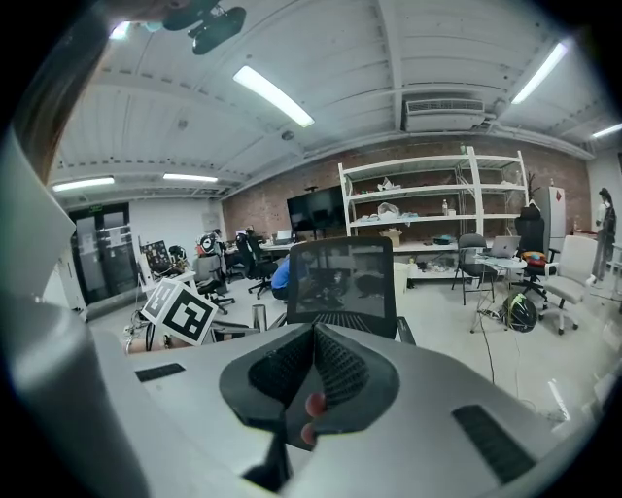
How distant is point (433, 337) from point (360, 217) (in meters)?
2.395

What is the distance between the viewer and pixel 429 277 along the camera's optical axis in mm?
1967

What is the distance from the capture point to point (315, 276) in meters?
0.698

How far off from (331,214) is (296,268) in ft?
7.340

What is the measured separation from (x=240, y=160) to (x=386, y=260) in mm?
4176

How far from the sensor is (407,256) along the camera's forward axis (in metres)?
2.570

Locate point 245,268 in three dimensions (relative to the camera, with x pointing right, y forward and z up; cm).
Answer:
(-125.9, 252.2, -28.1)

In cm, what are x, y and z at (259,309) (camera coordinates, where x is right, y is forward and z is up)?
(-12.6, 31.0, -12.7)

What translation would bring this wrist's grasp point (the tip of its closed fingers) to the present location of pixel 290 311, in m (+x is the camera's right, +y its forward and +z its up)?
(-0.114, 0.580, -0.231)

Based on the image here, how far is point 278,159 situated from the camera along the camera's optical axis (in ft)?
11.433

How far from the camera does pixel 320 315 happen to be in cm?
66.3

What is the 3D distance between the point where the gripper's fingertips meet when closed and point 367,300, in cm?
56.2

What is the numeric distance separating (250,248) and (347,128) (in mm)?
3222

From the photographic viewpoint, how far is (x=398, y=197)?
8.155ft

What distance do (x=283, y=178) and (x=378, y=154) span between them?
2.395 metres

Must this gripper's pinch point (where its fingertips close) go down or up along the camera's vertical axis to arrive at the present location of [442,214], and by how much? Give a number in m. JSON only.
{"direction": "up", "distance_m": 0.638}

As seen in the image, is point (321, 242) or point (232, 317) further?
point (232, 317)

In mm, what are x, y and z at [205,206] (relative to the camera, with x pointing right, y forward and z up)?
(-4030, 4582, 1726)

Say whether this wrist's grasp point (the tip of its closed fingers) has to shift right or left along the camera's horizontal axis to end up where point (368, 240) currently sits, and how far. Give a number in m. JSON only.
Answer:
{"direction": "right", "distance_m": 0.249}

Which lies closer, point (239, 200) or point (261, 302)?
point (261, 302)

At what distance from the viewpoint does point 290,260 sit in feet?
2.468

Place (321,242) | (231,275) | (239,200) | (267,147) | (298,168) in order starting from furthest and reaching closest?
(239,200), (231,275), (298,168), (267,147), (321,242)

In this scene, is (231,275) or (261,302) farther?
(231,275)

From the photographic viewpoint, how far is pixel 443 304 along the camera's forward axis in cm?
144.2

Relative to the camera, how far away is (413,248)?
203.2 cm

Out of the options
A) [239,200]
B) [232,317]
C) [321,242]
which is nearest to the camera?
[321,242]

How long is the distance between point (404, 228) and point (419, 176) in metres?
1.032
